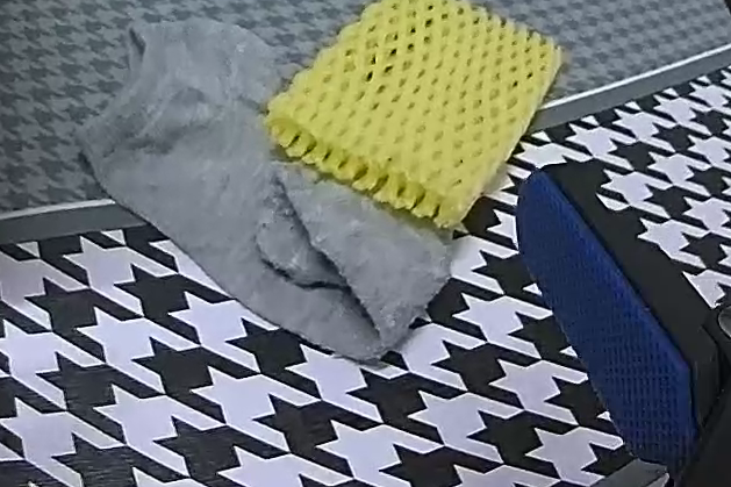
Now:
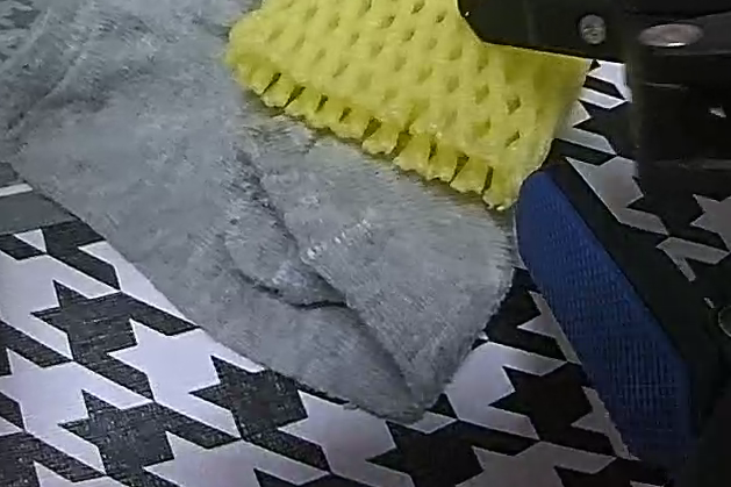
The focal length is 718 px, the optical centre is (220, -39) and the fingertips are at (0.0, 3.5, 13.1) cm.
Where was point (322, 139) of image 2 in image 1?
[325, 180]
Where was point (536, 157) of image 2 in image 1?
[471, 196]
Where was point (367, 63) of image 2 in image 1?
[360, 130]
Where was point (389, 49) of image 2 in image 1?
[376, 122]
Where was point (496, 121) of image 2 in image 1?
[446, 171]
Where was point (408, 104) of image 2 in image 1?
[388, 155]
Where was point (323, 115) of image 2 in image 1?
[328, 163]
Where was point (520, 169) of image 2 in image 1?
[460, 201]
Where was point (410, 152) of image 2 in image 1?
[386, 189]
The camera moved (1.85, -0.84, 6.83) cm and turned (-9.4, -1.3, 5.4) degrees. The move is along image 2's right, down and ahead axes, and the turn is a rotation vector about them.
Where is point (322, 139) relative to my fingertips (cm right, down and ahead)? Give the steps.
In image 1: (325, 180)
Lens distortion: small
Corrected for the turn = (325, 180) rotated by (9.4, 1.3, -5.4) degrees = (352, 46)
Parallax in y = 46 - 139 = -93 px
Pixels from centre = 46 - (-39) = 85 px
Depth = (focal length * move down - pixels from centre * move ahead) / parallax = (718 * (-0.84) - 85 * 6.83) / (-93) = (-603.12 - 580.55) / (-93) = -1183.67 / (-93) = 12.7 cm
Right of the camera = (x - centre x) * depth / focal length = (322 - 220) * 12.7 / 718 = 1.8 cm
Down from the camera = (y - centre y) * depth / focal length = (139 - (-39)) * 12.7 / 718 = 3.1 cm
Offset = (right, down, depth) - fingertips = (1.8, 3.1, 12.7) - (0.0, 3.5, 13.1) = (1.8, -0.4, -0.4) cm
Would the fingertips close on that exact spot? yes
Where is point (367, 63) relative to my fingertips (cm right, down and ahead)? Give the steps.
In image 1: (360, 130)
Lens distortion: small
Corrected for the turn = (360, 130) rotated by (9.4, 1.3, -5.4) degrees = (383, -4)
Parallax in y = -4 - 63 = -67 px
Pixels from centre = -4 - (-39) = 35 px
Depth = (focal length * move down - pixels from centre * move ahead) / parallax = (718 * (-0.84) - 35 * 6.83) / (-67) = (-603.12 - 239.05) / (-67) = -842.17 / (-67) = 12.6 cm
Right of the camera = (x - centre x) * depth / focal length = (367 - 220) * 12.6 / 718 = 2.6 cm
Down from the camera = (y - centre y) * depth / focal length = (63 - (-39)) * 12.6 / 718 = 1.8 cm
Offset = (right, down, depth) - fingertips = (2.6, 1.8, 12.6) - (0.0, 3.5, 13.1) = (2.6, -1.7, -0.5) cm
Would the fingertips close on that exact spot? maybe
